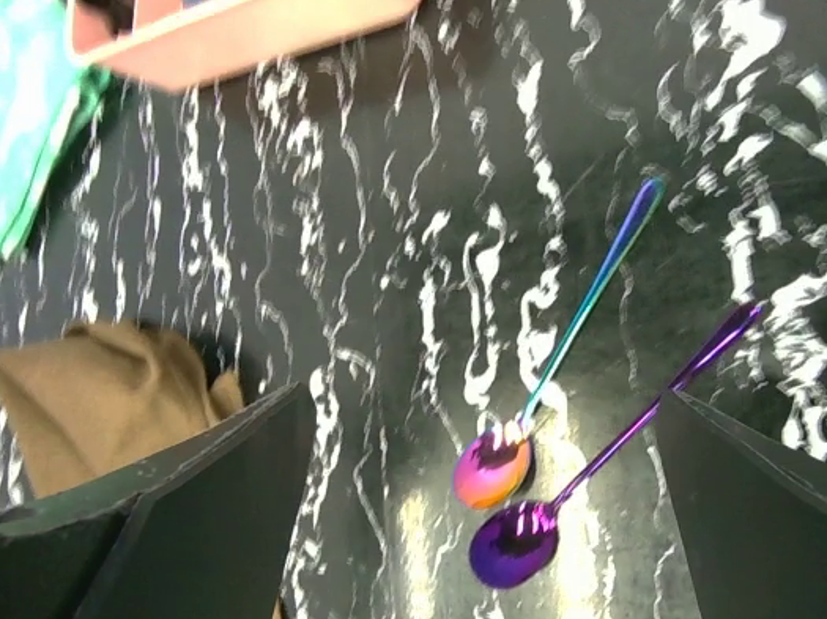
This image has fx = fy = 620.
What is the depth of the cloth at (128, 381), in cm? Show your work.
True span ≈ 15.6 cm
Edges: (11, 427), (197, 354)
Apparent span = sqrt((197 - 11)^2 + (427 - 354)^2) = 200 px
Depth = focal length * true span / apparent span = 620 * 15.6 / 200 = 48.4 cm
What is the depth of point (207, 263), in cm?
51.1
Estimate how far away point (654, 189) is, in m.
0.33
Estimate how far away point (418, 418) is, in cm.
39.8
